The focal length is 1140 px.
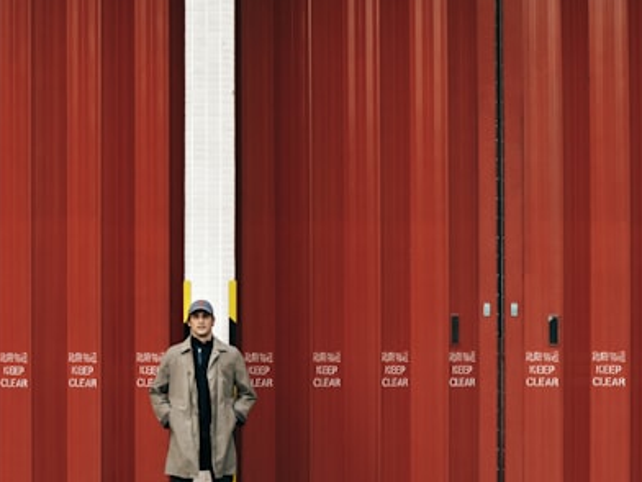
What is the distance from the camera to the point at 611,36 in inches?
376

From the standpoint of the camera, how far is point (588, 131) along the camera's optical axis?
949 cm

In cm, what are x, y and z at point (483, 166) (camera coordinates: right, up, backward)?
(129, 59, -935)

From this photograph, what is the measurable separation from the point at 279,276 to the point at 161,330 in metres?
1.03

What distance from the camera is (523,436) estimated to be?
9290 millimetres

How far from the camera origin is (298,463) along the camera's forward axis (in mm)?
8996

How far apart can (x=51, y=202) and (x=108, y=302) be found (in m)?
0.92

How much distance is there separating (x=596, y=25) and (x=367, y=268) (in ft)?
8.89

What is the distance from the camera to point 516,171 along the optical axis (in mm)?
9394

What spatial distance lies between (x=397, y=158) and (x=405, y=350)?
153cm

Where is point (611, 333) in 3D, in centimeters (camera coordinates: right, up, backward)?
(231, -75, -940)

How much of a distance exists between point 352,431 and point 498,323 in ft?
4.79

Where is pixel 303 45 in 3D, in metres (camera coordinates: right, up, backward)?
(-0.15, 1.56, -9.20)

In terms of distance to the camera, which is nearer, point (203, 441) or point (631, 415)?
point (203, 441)

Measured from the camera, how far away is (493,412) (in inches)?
365

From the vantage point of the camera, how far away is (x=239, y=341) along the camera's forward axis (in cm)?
851

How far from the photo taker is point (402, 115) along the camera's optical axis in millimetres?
9293

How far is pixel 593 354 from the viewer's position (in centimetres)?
940

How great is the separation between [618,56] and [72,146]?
14.6ft
